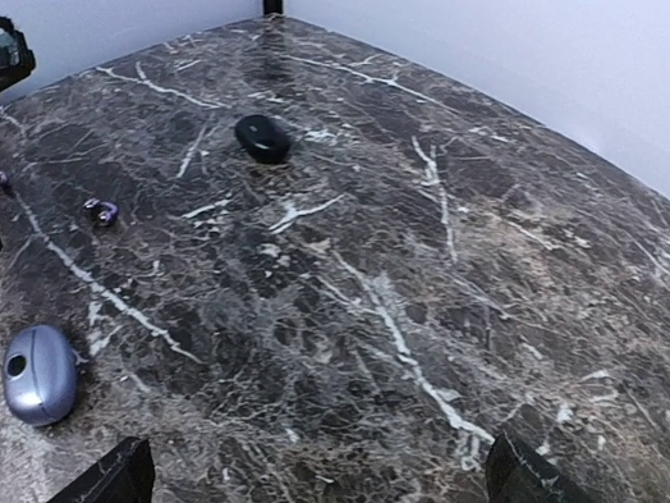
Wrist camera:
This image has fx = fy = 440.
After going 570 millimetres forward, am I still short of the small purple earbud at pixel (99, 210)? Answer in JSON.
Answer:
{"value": false}
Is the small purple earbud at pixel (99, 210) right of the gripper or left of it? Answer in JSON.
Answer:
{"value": "left"}
